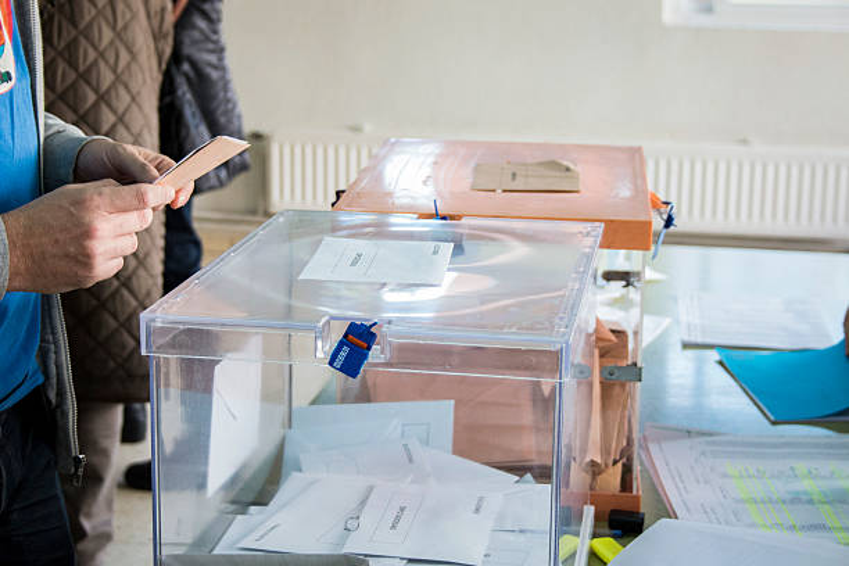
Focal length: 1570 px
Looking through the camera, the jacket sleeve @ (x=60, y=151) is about 192.9 cm away.
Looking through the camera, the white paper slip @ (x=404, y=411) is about 158.2 cm away.
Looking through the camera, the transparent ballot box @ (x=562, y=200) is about 184.1 cm away.
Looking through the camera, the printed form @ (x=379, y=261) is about 159.3 cm away.
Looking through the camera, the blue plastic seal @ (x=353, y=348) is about 140.5 cm away.
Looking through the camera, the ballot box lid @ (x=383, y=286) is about 152.5 cm away.
